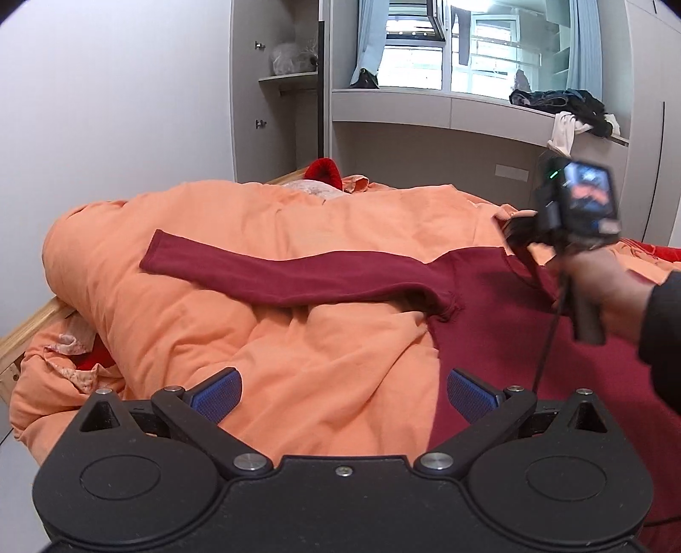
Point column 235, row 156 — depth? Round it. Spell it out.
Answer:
six feet
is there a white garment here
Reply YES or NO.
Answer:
YES
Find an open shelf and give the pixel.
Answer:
column 289, row 78
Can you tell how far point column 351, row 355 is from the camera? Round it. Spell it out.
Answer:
one foot
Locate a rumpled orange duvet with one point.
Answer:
column 263, row 340
